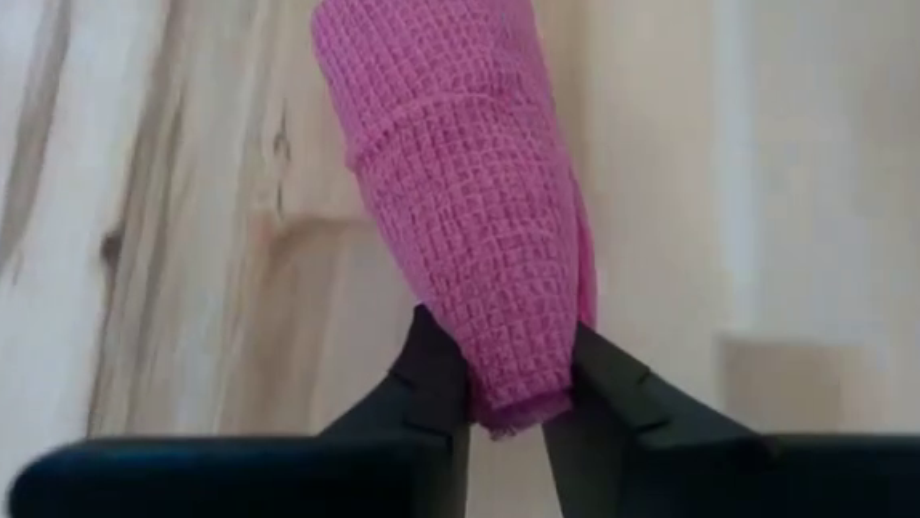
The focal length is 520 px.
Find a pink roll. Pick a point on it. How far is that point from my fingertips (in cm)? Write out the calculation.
Where the fingertips would meet: pixel (502, 335), depth ≈ 10.9 cm
Pink roll: pixel (423, 28), depth ≈ 9.9 cm
Ahead = object depth − fingertip depth = 9.9 − 10.9 = -1.0 cm
Right of the fingertips ≈ -1.6 cm
Down from the fingertips ≈ -6.0 cm
Distance = √(ahead² + right² + down²) = √((-1.0)² + (-1.6)² + (-6.0)²) = 6.3 cm
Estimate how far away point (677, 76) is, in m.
0.154
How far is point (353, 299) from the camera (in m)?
0.141
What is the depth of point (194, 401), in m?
0.135
